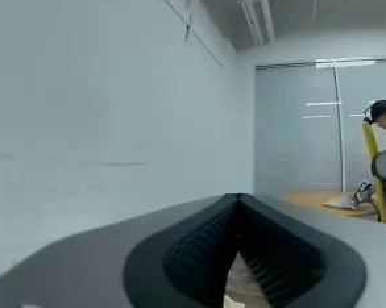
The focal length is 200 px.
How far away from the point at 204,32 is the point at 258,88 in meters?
1.079

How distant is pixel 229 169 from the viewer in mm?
2315

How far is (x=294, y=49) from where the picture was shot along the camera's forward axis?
2104 mm

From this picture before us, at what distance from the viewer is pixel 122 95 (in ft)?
3.161

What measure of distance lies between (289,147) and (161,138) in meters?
1.583

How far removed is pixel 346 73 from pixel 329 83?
0.274 metres

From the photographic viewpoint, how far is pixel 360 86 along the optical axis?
5.713 ft

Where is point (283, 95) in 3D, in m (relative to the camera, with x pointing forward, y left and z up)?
(2.191, -1.115, 0.693)

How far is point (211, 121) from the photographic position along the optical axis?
1.859 meters

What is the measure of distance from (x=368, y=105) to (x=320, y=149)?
797mm

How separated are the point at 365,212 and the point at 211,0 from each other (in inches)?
94.80

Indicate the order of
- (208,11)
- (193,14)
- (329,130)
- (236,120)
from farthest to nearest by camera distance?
(236,120) > (329,130) > (208,11) > (193,14)

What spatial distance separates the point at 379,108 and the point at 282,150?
126.4 centimetres

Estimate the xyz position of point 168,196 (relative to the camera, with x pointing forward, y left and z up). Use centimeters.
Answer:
(132.8, 16.1, -27.5)

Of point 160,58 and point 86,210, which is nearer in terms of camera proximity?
point 86,210

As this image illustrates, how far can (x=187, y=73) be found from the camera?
1.460 m

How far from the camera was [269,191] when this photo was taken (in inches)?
87.95

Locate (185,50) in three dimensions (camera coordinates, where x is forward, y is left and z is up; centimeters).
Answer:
(139.7, 8.5, 78.5)

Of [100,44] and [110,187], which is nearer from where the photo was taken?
[100,44]

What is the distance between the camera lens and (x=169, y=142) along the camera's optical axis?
1.320 meters

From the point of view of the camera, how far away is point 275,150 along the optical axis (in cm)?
221.9

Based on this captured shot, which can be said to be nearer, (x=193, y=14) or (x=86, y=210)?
(x=86, y=210)

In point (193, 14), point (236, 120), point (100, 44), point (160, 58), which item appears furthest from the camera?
point (236, 120)
